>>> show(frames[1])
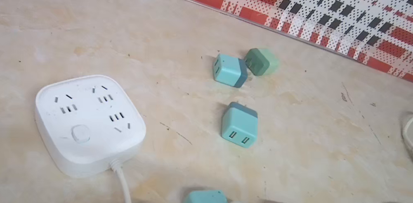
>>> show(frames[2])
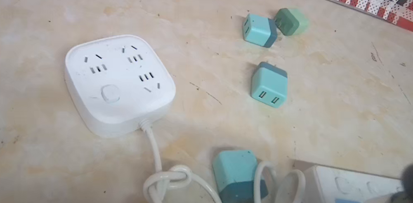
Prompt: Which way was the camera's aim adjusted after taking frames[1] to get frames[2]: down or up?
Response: Down.

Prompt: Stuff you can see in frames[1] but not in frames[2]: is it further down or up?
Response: Up.

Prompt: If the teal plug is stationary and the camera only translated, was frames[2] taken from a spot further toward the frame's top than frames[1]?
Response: No.

